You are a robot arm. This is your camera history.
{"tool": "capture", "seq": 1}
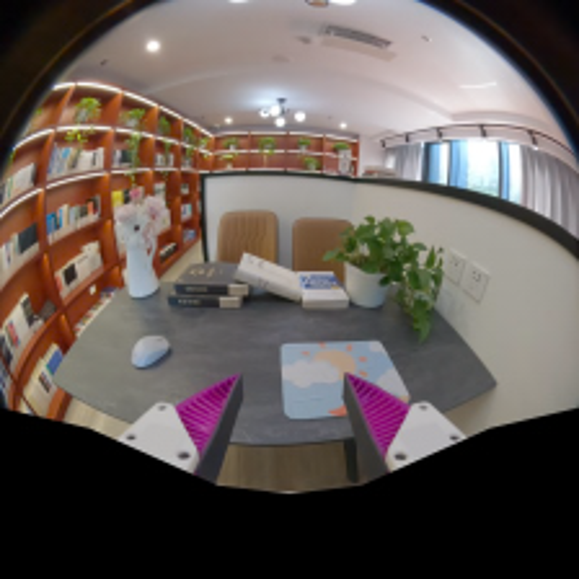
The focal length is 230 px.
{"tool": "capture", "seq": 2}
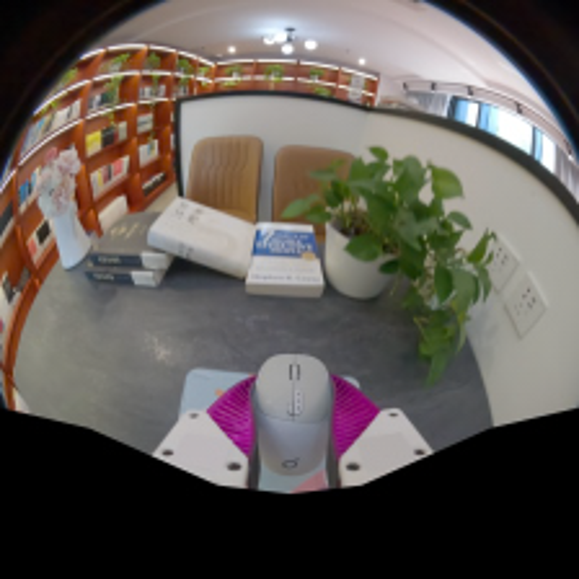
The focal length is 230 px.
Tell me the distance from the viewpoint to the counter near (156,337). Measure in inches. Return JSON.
{"answer_in": 13}
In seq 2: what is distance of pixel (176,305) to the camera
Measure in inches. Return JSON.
{"answer_in": 15}
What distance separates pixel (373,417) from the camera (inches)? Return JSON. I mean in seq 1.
{"answer_in": 4}
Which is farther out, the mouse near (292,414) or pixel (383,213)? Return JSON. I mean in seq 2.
{"answer": "pixel (383,213)"}
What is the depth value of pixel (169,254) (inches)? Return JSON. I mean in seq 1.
{"answer_in": 113}
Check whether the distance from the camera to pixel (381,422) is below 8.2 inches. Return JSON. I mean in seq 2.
{"answer": true}
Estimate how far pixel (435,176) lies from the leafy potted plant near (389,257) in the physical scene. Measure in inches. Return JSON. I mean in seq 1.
{"answer_in": 136}
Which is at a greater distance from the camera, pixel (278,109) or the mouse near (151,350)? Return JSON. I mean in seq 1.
{"answer": "pixel (278,109)"}
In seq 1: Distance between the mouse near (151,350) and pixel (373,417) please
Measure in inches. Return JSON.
{"answer_in": 19}
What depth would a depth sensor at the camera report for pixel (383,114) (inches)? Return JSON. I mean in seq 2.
{"answer_in": 30}
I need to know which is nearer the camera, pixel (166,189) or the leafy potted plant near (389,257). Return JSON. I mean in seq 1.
{"answer": "leafy potted plant near (389,257)"}
